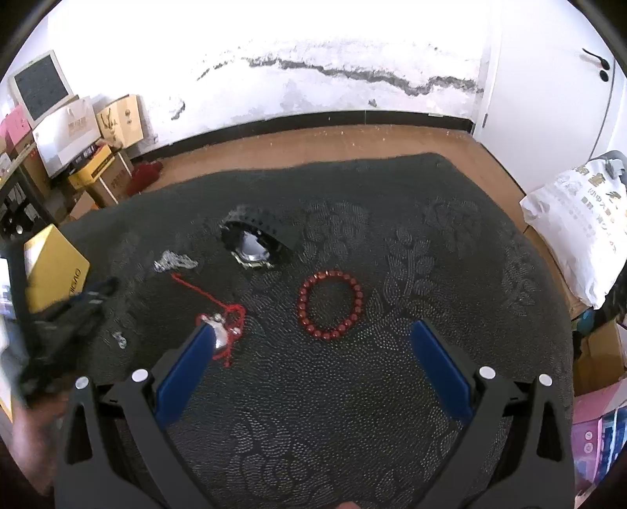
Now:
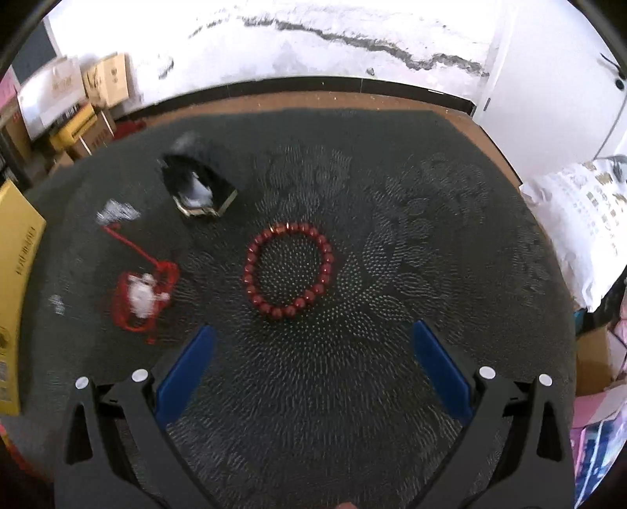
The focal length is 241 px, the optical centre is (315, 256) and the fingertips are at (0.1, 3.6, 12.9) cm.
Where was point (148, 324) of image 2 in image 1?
[222, 352]
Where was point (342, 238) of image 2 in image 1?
[367, 278]
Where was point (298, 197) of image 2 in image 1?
[331, 249]
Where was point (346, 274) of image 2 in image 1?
[372, 305]
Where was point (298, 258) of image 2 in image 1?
[336, 296]
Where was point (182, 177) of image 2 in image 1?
[239, 237]
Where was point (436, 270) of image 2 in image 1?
[438, 296]
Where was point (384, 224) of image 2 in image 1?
[397, 264]
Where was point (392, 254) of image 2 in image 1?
[404, 287]
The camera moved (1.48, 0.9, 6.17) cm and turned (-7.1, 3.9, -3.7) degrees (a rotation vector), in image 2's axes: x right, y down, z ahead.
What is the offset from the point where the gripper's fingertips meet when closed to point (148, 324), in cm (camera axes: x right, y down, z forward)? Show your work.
Same point in image 1: (222, 352)
Lens distortion: too large to triangulate
Estimated depth ~ 13.5 cm
Right of the camera ~ -11.8 cm
Down from the camera ~ 4.8 cm
Offset = (right, down, depth) - fingertips = (-11.8, 4.8, 13.5) - (0.1, 3.6, 12.9) = (-11.9, 1.2, 0.6) cm
Is that point where the fingertips would close? no
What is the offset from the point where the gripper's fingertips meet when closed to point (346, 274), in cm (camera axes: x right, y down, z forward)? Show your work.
Same point in image 1: (372, 305)
Lens distortion: small
With the camera's turn undone = (372, 305) rotated by (7.1, -3.9, 3.7) degrees = (352, 277)
Shift in x = 352 - 346 = 6 px, too small to triangulate
Estimated depth ~ 15.8 cm
Right of the camera = (x - centre x) * depth / focal length = (346 - 315) * 15.8 / 241 = 2.0 cm
Down from the camera = (y - centre y) * depth / focal length = (274 - 256) * 15.8 / 241 = 1.2 cm
Offset = (right, down, depth) - fingertips = (2.0, 1.2, 15.8) - (0.1, 3.6, 12.9) = (1.9, -2.4, 2.9) cm
Is that point where the fingertips would close? no
